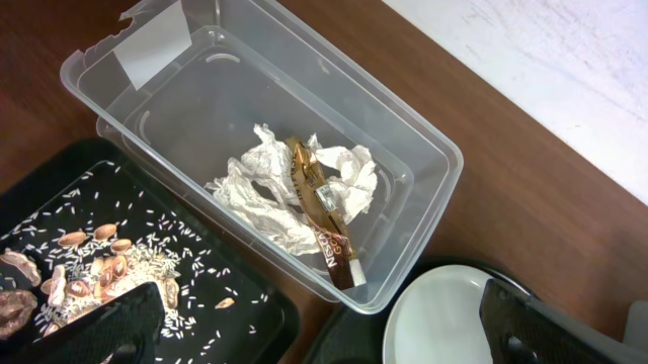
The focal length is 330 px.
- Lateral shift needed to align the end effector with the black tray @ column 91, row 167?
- left 0.234 meters
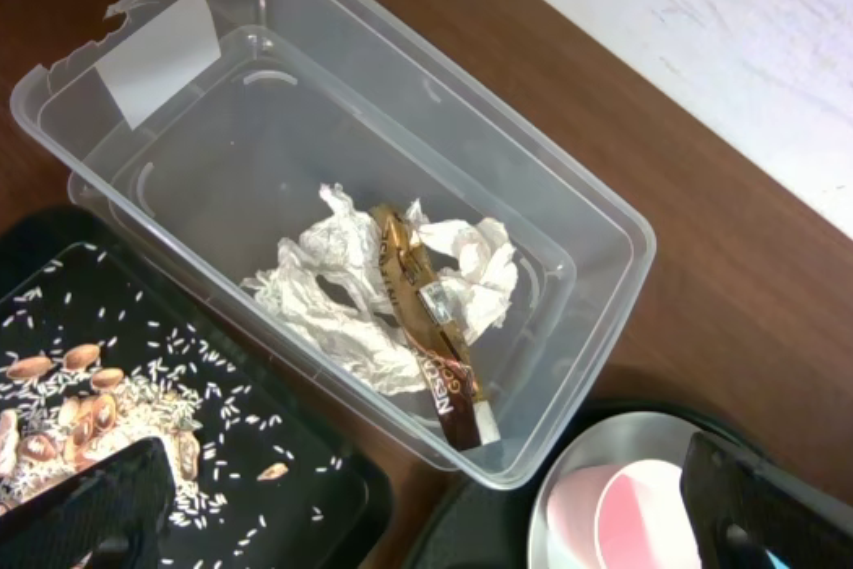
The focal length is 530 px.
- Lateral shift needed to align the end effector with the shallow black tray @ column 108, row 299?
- left 0.202 meters
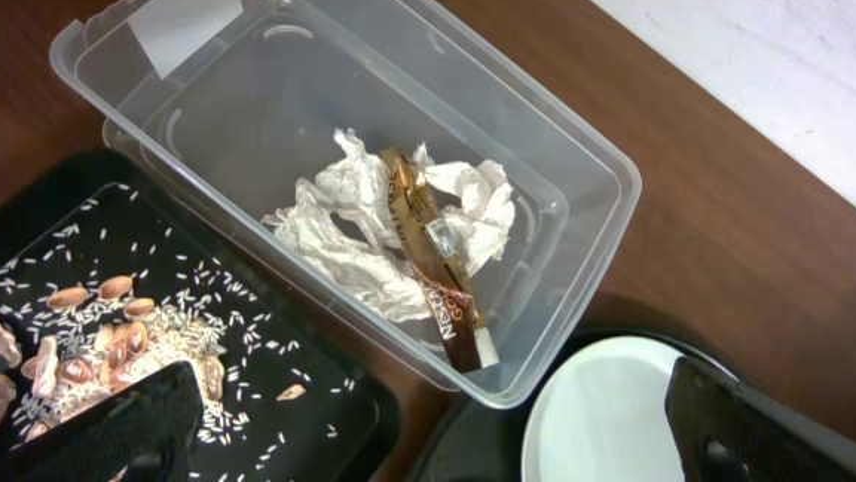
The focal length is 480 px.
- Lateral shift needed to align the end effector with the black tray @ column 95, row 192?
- left 0.234 meters
